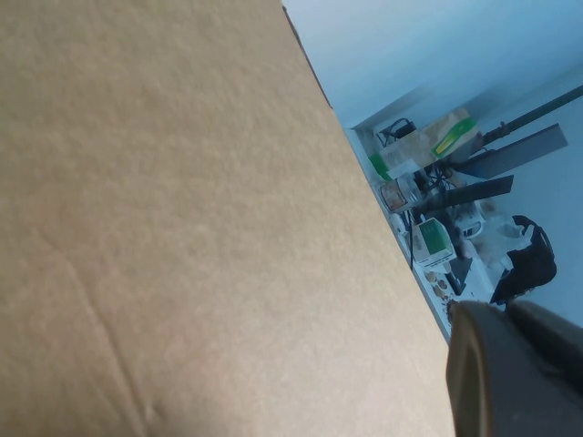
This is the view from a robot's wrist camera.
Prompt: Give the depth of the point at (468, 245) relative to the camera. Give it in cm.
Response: approximately 159.5 cm

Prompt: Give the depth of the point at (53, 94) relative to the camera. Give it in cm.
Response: approximately 10.7 cm

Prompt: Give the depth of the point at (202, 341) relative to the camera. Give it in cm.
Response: approximately 10.9 cm

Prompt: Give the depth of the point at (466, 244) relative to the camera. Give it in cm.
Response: approximately 157.5 cm

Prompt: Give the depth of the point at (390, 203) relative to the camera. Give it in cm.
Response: approximately 115.3 cm

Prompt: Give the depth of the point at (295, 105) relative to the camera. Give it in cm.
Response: approximately 19.7 cm

